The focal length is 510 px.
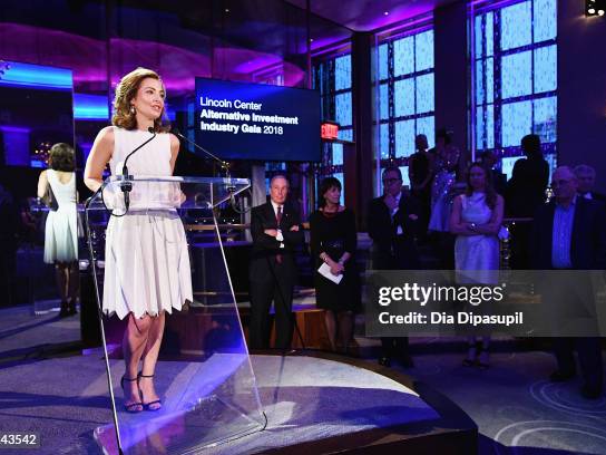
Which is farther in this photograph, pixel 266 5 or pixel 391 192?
pixel 266 5

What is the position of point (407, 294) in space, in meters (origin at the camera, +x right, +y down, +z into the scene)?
(0.93, 0.60, 4.58)

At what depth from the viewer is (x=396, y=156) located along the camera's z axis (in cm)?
1172

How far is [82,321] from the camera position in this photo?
11.8 ft

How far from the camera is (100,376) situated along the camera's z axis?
2528 mm

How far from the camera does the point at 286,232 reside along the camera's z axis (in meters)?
3.51

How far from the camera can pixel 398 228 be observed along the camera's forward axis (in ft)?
12.0

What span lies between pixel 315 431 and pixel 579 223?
221 centimetres

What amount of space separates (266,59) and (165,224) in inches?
401

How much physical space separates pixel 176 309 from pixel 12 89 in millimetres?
4670

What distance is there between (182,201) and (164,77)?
7.62m

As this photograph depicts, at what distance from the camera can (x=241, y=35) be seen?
10284 mm

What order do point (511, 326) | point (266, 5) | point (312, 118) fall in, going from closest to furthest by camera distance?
1. point (511, 326)
2. point (312, 118)
3. point (266, 5)

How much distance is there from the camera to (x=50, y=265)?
14.9 feet

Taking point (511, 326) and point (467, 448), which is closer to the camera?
point (467, 448)

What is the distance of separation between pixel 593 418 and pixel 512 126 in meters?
8.01

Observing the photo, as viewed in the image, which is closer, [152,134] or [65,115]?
[152,134]

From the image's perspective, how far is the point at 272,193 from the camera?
3457mm

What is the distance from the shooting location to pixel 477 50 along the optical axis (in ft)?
32.4

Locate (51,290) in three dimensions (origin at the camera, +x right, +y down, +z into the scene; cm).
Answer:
(-228, 57, 467)

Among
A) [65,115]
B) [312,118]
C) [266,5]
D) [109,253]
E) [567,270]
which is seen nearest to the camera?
[109,253]

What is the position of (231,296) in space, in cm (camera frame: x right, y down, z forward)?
(-26, 24, 184)

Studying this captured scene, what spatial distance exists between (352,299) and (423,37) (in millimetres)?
8979
